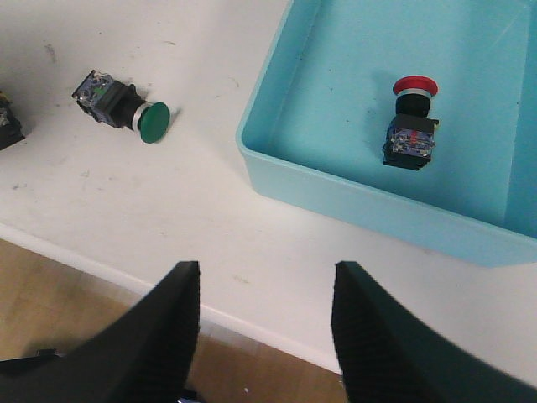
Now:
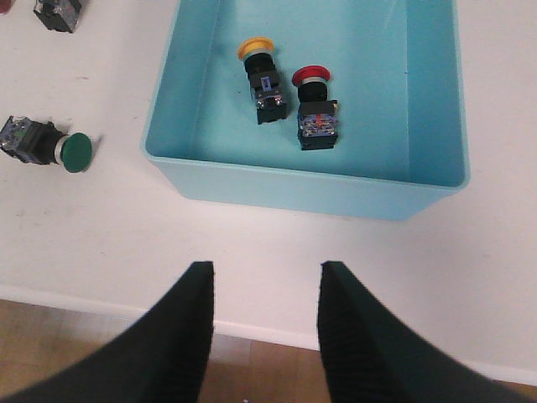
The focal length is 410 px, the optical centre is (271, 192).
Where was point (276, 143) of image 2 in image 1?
[362, 154]
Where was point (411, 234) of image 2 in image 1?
[494, 284]
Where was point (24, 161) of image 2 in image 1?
[98, 120]
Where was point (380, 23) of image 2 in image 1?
[497, 42]
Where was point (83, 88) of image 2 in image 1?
[168, 54]
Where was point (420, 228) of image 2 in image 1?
[505, 279]
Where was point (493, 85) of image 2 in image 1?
out of view
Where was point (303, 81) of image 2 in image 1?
[405, 91]
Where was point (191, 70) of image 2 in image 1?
[290, 58]
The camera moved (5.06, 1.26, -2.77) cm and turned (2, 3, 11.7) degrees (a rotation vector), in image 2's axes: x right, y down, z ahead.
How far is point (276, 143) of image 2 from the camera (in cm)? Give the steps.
Same point in image 1: (362, 154)
Lens distortion: small
With the camera's turn undone = (362, 154) rotated by (-2, -3, -11.7) degrees = (332, 153)
Parallax in x = 332 - 276 = 56 px
Pixels from centre = 332 - 271 = 61 px
Depth = (focal length * move right - pixels from centre * move ahead) / parallax = (410 * 5.06 - 61 * (-2.77)) / 56 = (2074.6 - (-168.97)) / 56 = 2243.57 / 56 = 40.1 cm
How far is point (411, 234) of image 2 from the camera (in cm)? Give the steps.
Same point in image 1: (494, 284)
Lens distortion: small
With the camera's turn undone = (494, 284) rotated by (-2, -3, -11.7) degrees = (483, 252)
Parallax in x = 483 - 411 = 72 px
Pixels from centre = 483 - 271 = 212 px
Depth = (focal length * move right - pixels from centre * move ahead) / parallax = (410 * 5.06 - 212 * (-2.77)) / 72 = (2074.6 - (-587.24)) / 72 = 2661.84 / 72 = 37.0 cm
